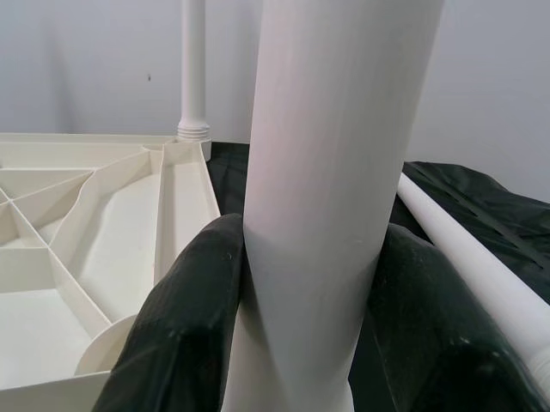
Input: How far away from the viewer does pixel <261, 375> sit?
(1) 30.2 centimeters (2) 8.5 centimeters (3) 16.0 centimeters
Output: (2) 8.5 centimeters
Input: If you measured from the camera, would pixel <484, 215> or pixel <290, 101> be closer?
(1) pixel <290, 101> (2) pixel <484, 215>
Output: (1) pixel <290, 101>
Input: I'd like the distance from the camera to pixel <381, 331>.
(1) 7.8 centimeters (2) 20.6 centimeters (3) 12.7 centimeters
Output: (1) 7.8 centimeters
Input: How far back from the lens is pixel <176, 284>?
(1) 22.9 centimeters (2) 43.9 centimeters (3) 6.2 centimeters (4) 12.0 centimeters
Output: (3) 6.2 centimeters
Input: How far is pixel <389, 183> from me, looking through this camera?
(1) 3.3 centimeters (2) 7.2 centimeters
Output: (2) 7.2 centimeters
